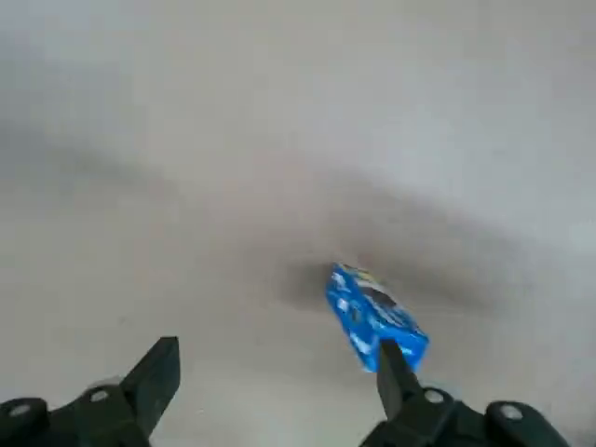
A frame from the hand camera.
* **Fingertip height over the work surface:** 0.34 meters
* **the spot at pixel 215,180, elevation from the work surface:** 0.00 meters
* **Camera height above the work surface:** 0.47 meters
